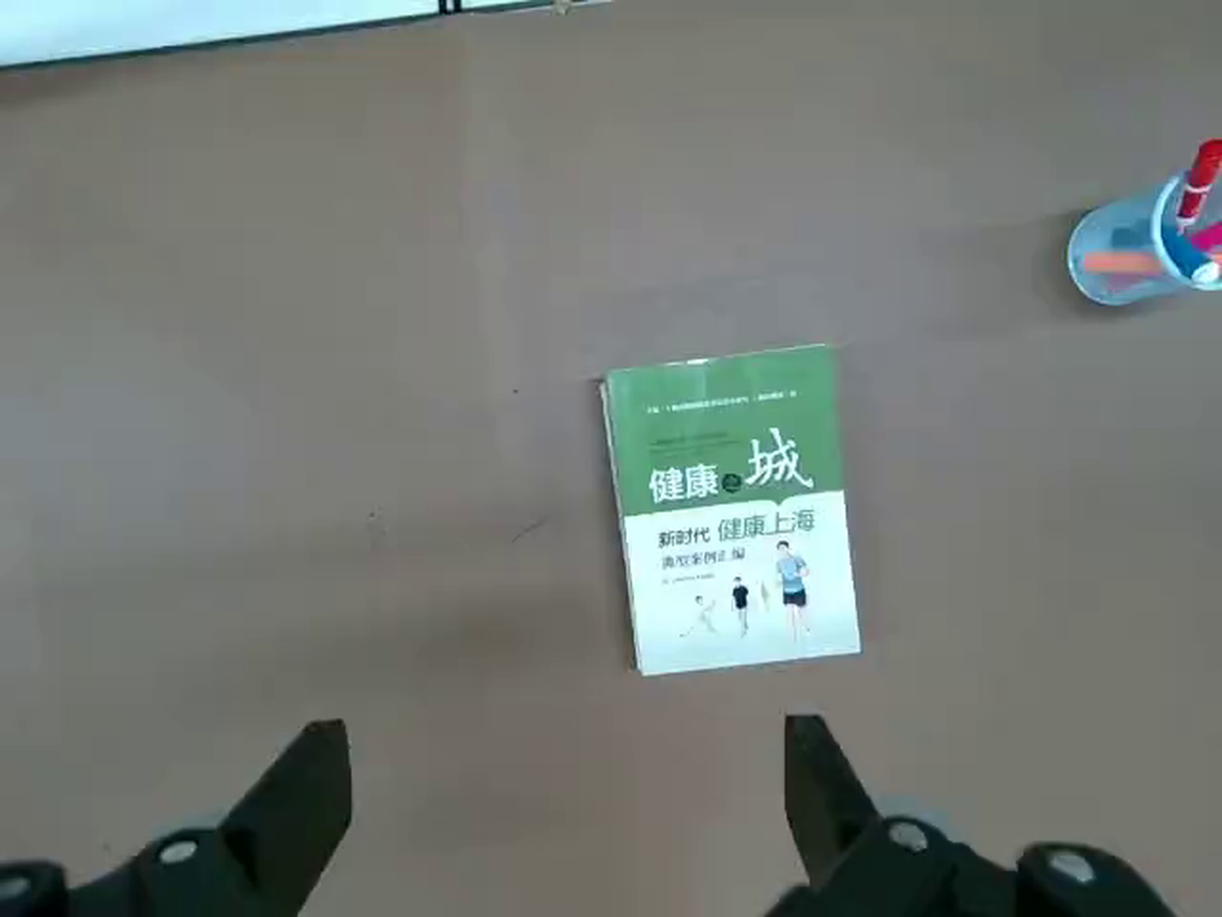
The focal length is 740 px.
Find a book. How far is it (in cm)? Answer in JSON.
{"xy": [728, 476], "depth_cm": 57.1}
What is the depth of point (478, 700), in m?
0.618
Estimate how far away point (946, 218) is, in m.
0.607
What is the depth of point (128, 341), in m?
0.598
